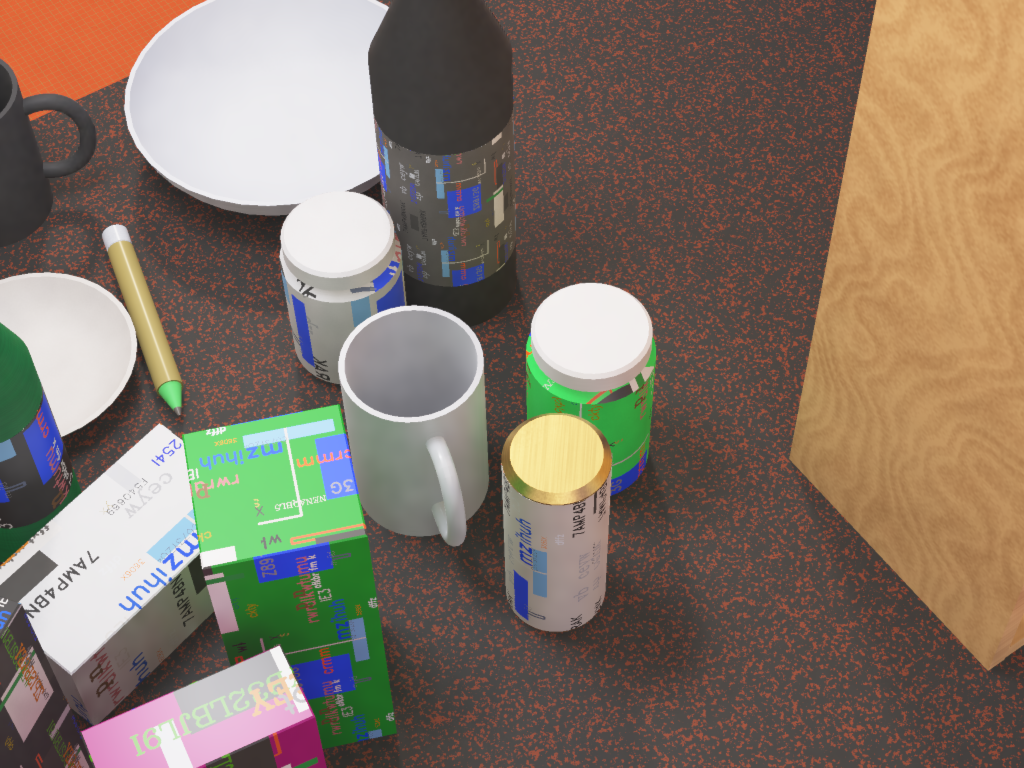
[request] Depth order question: does the marker near 144,316 come after the jar near 596,369 going away from the camera?
[reply] Yes.
[request] Which has the larger distance to the camera, the box near 115,577 or the surface at 263,726? Tell me briefly.
[reply] The box near 115,577.
[request] the depth at the surface at 163,346? A rough figure will do. Tell me briefly.
[reply] Maybe 1085 millimeters.
[request] How far from the camera would you say the surface at 907,218 is? A rough figure will do. Tell me briefly.
[reply] Roughly 831 millimeters.
[request] Find the depth of the surface at 568,614. A rough figure will do. Tell me briefly.
[reply] Maybe 969 millimeters.
